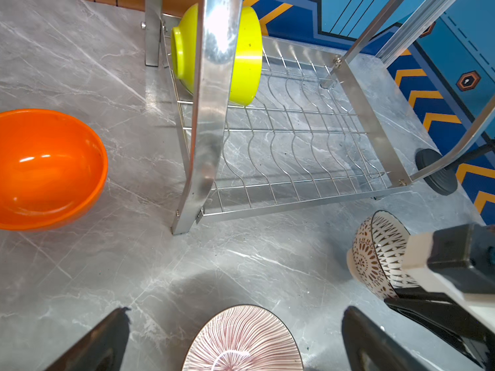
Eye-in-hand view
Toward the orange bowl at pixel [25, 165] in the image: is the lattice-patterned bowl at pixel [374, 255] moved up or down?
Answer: up
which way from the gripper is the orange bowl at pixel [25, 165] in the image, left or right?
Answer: left
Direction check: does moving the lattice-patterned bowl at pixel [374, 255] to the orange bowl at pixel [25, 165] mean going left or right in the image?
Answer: left
